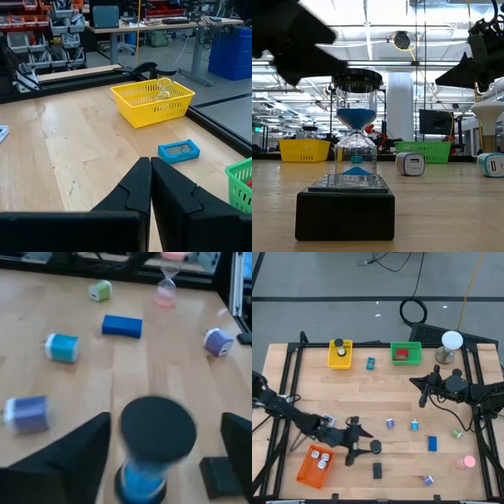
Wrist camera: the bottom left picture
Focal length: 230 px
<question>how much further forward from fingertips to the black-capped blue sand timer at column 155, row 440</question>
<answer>0.7 cm</answer>
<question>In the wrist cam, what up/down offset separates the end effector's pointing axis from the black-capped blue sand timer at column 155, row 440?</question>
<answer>down 1.7 cm</answer>
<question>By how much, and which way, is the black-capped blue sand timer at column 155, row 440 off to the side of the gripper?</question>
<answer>left 0.4 cm</answer>
